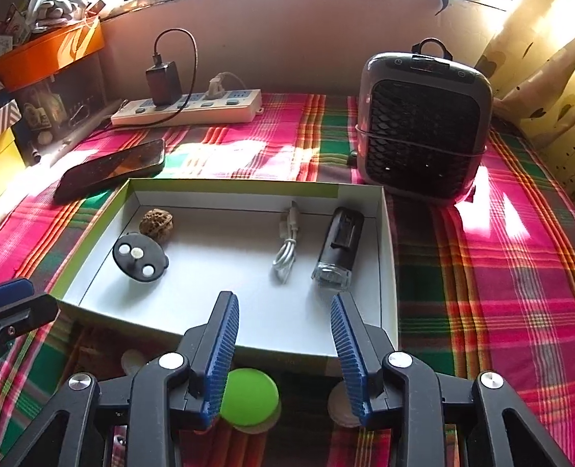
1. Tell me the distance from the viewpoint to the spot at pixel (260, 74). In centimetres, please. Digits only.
53
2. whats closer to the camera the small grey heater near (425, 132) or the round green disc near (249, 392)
round green disc
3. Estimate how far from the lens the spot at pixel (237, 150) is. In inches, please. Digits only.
14
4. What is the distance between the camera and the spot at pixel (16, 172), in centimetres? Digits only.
39
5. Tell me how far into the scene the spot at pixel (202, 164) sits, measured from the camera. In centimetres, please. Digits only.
34
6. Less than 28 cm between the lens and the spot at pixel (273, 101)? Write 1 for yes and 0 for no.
0
